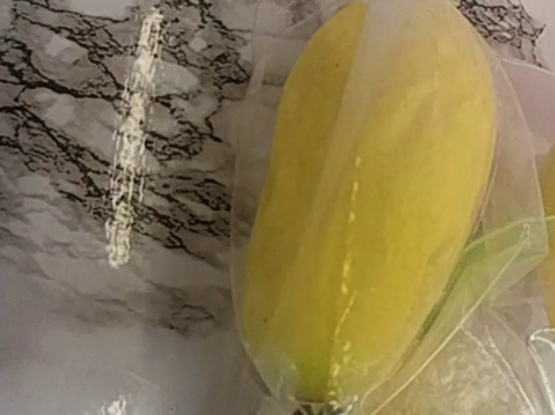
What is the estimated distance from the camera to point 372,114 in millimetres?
89

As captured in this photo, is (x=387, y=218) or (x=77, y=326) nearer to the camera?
(x=387, y=218)

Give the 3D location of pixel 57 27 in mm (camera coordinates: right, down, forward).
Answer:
(-60, -47, 106)

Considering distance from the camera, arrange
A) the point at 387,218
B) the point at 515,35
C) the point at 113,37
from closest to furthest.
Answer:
the point at 387,218, the point at 113,37, the point at 515,35

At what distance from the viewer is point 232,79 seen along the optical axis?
0.430 feet

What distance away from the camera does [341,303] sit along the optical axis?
0.082 m

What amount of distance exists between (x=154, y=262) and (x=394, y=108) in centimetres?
7.7

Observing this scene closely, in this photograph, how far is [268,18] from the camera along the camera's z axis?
0.443ft

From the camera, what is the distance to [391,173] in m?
0.087

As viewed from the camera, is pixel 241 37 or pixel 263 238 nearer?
pixel 263 238

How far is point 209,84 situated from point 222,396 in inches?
3.76

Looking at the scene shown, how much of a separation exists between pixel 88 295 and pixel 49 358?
0.071 ft

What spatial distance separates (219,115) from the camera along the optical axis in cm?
13.0

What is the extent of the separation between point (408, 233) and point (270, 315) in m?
0.032

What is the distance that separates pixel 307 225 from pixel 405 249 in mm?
20

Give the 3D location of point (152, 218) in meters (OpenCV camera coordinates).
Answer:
(-0.035, 0.003, 0.123)

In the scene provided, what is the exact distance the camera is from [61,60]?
10.8 centimetres

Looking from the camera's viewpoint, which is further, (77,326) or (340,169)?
(77,326)

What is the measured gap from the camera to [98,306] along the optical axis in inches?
4.61

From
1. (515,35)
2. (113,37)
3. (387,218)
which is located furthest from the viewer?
(515,35)

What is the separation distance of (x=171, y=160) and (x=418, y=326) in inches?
3.07

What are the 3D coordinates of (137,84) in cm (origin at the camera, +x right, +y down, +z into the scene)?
(-3.9, -3.3, 11.8)

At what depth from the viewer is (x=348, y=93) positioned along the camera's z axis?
91mm
